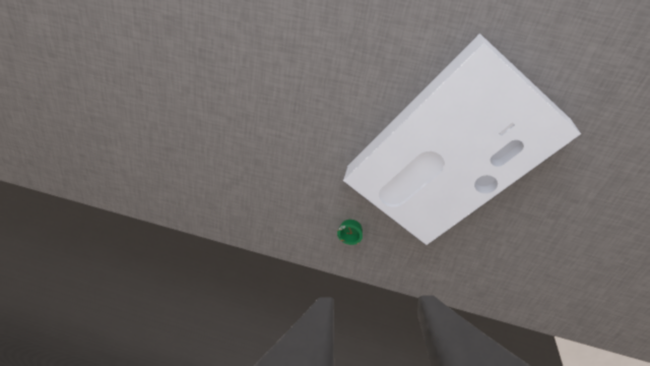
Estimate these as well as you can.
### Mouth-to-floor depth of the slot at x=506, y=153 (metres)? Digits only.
0.016

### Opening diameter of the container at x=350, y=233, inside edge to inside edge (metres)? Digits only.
0.028

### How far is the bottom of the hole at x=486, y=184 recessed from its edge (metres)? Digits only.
0.017

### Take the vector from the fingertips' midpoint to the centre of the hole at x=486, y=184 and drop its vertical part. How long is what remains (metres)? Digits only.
0.197

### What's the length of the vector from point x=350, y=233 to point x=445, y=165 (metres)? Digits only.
0.188

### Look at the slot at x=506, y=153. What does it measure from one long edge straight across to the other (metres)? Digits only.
0.017

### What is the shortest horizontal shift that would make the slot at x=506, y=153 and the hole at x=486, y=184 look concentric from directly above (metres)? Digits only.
0.044

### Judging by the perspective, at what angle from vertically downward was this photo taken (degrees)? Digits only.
35

